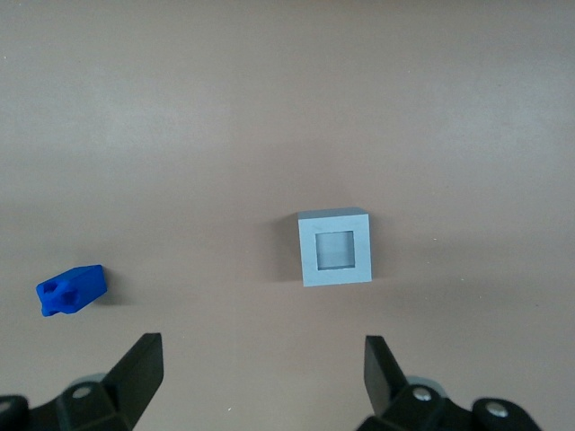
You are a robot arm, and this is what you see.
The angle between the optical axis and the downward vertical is 8°.
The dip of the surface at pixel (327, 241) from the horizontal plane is 7°.
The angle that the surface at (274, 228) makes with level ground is 0°.
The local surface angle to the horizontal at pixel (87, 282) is 89°.
